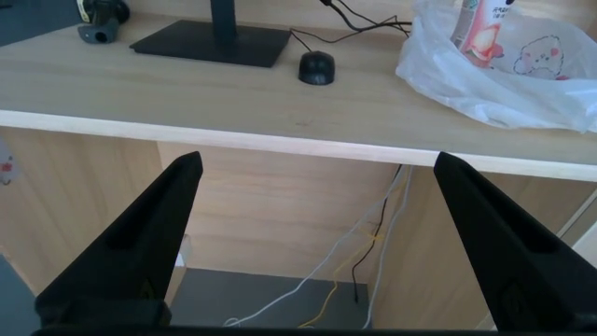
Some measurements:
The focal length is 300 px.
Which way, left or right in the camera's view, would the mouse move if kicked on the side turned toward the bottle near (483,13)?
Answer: left
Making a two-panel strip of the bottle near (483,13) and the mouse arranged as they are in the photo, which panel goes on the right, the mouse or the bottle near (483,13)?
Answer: the bottle
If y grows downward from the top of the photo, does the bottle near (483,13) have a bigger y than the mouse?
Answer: no
